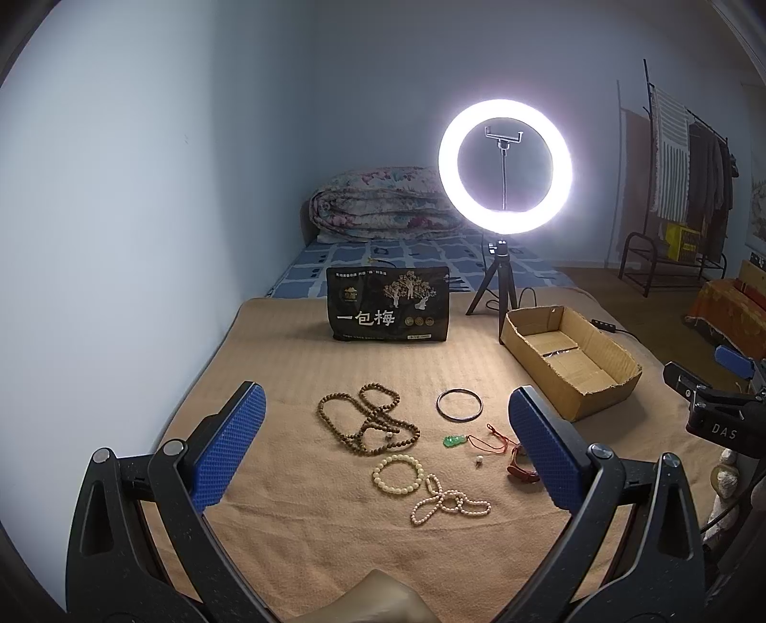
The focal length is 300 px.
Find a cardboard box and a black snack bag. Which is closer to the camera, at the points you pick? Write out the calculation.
Cardboard box: at (578, 366), depth ≈ 45.9 cm
Black snack bag: at (371, 304), depth ≈ 56.9 cm
Comparison: 45.9 < 56.9
Closer: cardboard box
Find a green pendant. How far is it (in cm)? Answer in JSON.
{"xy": [453, 440], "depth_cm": 35.8}
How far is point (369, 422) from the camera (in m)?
0.398
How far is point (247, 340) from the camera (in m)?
0.585
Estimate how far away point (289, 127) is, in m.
0.996
